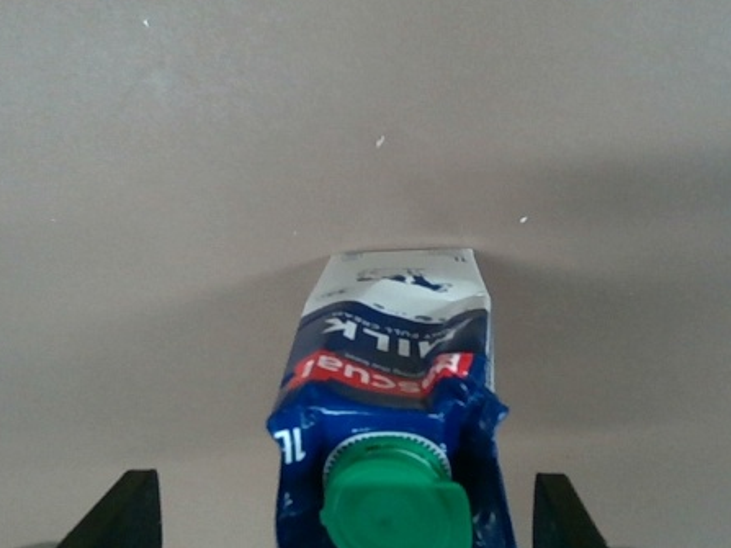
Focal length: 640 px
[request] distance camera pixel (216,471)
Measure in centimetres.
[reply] Around 37.5 centimeters.
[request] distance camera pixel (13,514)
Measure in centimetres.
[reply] Around 38.7 centimeters.
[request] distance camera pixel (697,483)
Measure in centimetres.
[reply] Around 36.3 centimeters.
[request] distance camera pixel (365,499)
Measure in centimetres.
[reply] Around 14.3 centimeters.
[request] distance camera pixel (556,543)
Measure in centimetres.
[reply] Around 12.8 centimeters.
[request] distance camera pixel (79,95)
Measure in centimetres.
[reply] Around 32.6 centimeters.
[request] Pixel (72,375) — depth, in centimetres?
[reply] Around 36.3 centimeters.
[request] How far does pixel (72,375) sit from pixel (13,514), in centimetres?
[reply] Around 10.2 centimeters.
